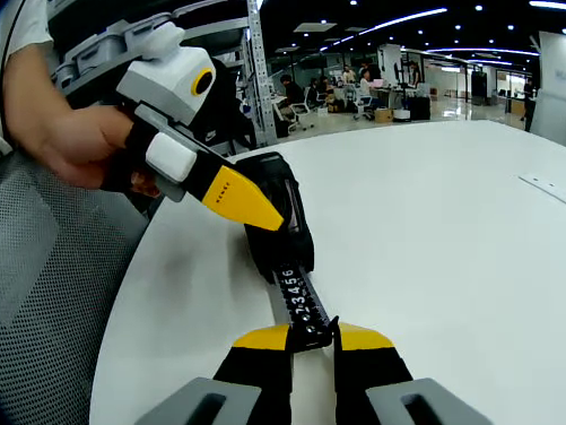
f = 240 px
Measured in 3D, the distance from the point at (336, 304) to the point at (388, 269) is 2 inches.
From the camera's viewpoint, the closer of the point at (336, 304) and the point at (297, 298) is the point at (297, 298).
Seen from the camera, the point at (383, 313) lies at a depth of 5 inches.
From the lens, the point at (162, 176) is about 6 inches away.
The point at (154, 277) and the point at (162, 176) sit about 5 inches from each other.
The range from the camera to the point at (412, 127) is 23 inches.
From the viewpoint of this photo, the point at (154, 277) is 8 inches away.
The point at (388, 269) sits 7 inches from the camera.
